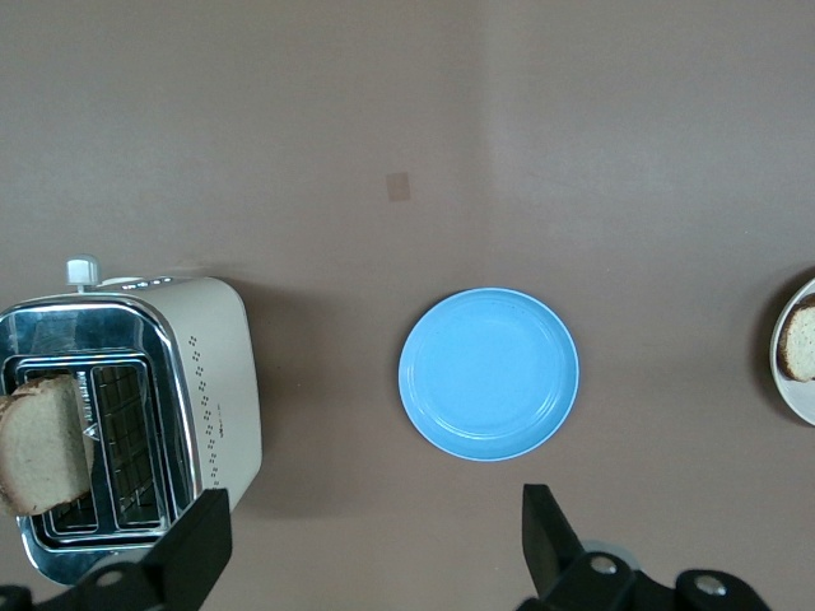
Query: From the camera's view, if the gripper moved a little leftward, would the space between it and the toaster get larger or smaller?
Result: smaller
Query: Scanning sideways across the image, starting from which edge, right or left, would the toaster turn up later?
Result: right
